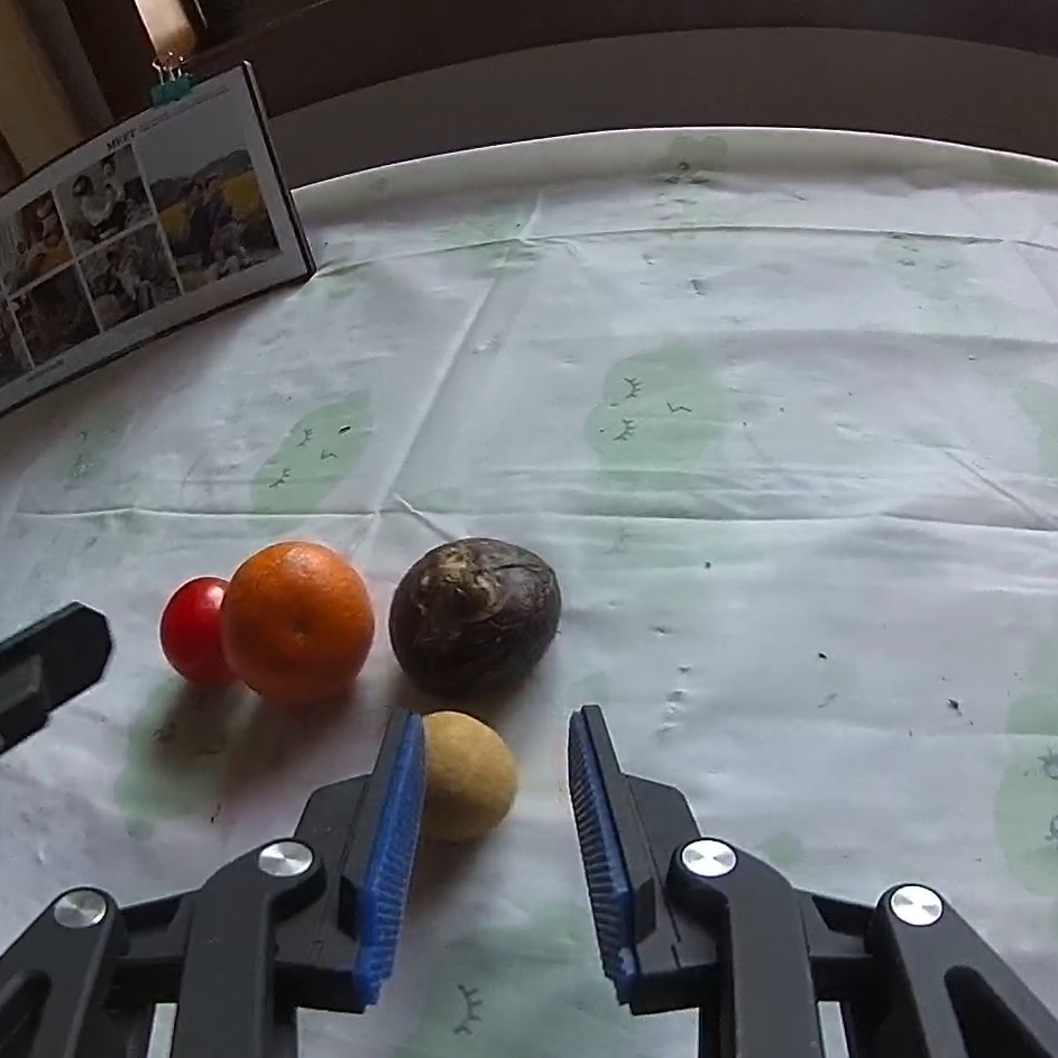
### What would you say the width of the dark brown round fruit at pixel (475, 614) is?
4.0 cm.

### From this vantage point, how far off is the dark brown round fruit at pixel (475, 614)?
15.3 cm.

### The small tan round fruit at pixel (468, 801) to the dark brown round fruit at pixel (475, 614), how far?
4.3 cm.

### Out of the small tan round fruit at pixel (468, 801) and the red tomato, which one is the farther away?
The red tomato.

